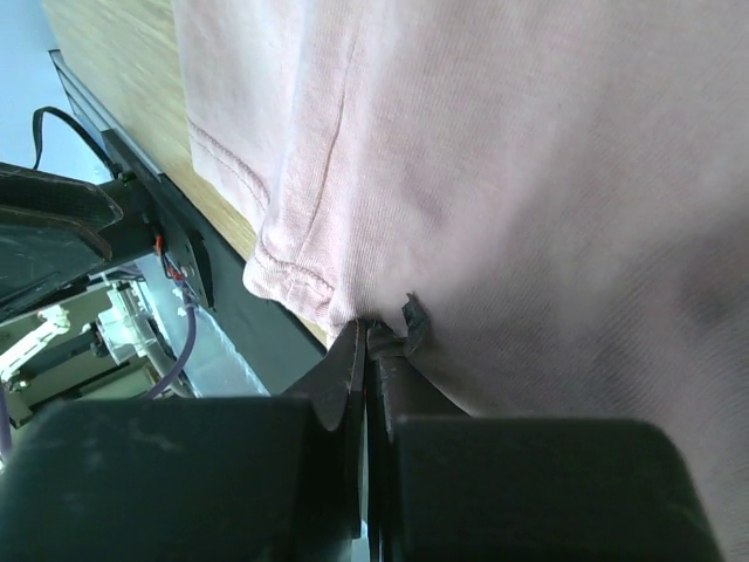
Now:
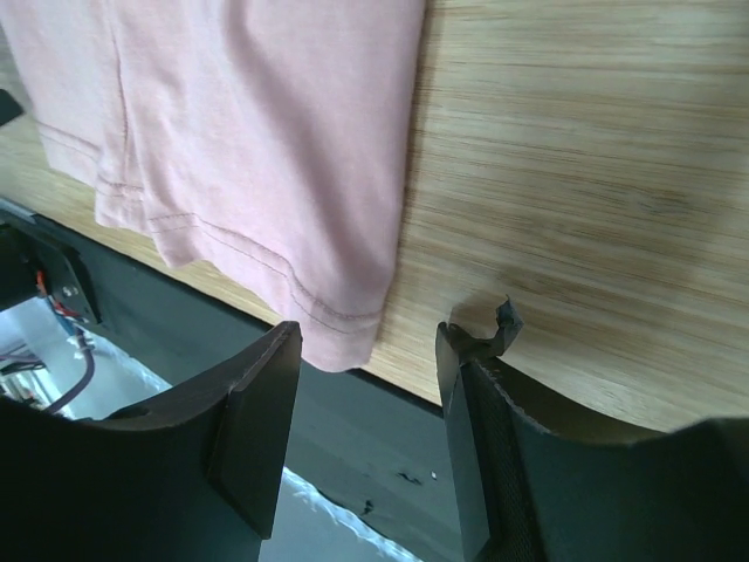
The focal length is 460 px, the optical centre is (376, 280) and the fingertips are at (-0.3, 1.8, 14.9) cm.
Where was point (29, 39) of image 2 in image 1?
[202, 26]
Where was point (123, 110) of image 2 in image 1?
[320, 189]
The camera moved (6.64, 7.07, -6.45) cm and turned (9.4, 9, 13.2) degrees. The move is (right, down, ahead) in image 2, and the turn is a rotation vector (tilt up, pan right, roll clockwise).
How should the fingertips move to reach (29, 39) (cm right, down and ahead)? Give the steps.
In image 1: (202, 26)
Lens distortion: small
Corrected for the turn = (202, 26) rotated by (-9.4, -9, -13.2) degrees = (82, 154)
Disparity in y = 154 - 39 = 115 px
Pixels from centre = 154 - 280 = -126 px
Depth = (focal length · move down - pixels from centre · move ahead) / disparity = (460 · 7.07 - (-126) · (-6.45)) / 115 = (3252.2 - 812.7) / 115 = 2439.5 / 115 = 21.2 cm
Right of the camera ≈ -16.2 cm
Down from the camera ≈ -11.2 cm
Offset = (right, down, depth) - fingertips = (-16.2, -11.2, 21.2) - (-0.3, 1.8, 14.9) = (-15.9, -13.0, 6.3) cm
Between the fingers? no
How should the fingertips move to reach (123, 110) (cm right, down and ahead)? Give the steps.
In image 1: (320, 189)
Lens distortion: small
Corrected for the turn = (320, 189) rotated by (-9.4, -9, -13.2) degrees = (235, 287)
Disparity in y = 287 - 110 = 177 px
Pixels from centre = 287 - 280 = 7 px
Depth = (focal length · move down - pixels from centre · move ahead) / disparity = (460 · 7.07 - 7 · (-6.45)) / 177 = (3252.2 - (-45.15)) / 177 = 3297.35 / 177 = 18.6 cm
Right of the camera ≈ -10.4 cm
Down from the camera ≈ -7.0 cm
Offset = (right, down, depth) - fingertips = (-10.4, -7.0, 18.6) - (-0.3, 1.8, 14.9) = (-10.1, -8.8, 3.7) cm
Between the fingers? no
